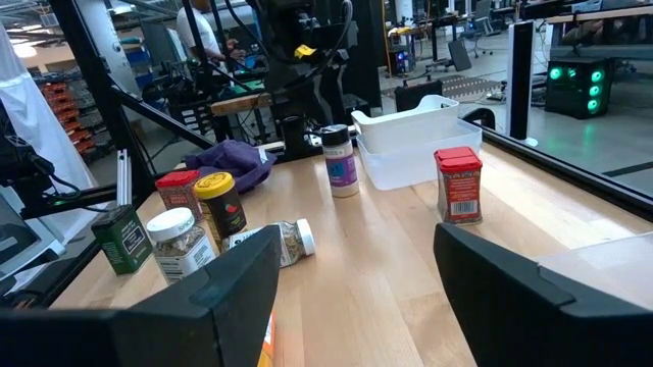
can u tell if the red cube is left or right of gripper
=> Looks like right.
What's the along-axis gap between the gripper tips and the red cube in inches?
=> Looks like 10.7 in.
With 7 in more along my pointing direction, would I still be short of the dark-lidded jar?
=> yep
